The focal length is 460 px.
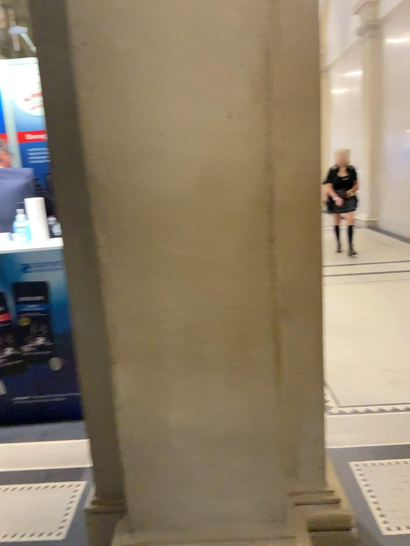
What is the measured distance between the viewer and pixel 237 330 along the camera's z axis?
55.8 inches

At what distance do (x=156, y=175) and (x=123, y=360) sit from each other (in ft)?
1.91

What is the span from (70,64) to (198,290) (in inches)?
32.2

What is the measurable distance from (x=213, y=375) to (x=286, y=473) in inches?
23.5

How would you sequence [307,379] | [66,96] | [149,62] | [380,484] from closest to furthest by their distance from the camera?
[149,62], [66,96], [307,379], [380,484]

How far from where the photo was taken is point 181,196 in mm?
1325

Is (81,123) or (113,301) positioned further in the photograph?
(113,301)

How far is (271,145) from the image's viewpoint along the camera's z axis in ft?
4.85

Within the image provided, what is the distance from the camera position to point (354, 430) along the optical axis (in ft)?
8.36

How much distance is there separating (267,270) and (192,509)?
0.86 metres

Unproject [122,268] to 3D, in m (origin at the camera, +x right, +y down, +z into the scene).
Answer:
(-0.25, -0.01, 1.37)

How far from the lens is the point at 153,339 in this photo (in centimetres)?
142

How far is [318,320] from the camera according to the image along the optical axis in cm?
164

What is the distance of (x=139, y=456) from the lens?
4.95 feet

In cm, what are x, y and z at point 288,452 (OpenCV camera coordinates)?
(32, 69, 175)

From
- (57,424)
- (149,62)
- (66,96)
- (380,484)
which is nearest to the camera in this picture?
(149,62)

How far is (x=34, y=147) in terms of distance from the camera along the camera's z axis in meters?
3.18

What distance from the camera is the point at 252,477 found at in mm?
1531

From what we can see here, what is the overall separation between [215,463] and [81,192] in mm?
1015

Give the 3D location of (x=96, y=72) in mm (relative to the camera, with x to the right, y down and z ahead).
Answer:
(-302, -548, 1255)

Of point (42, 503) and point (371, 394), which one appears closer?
point (42, 503)

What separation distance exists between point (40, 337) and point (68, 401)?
1.46 ft
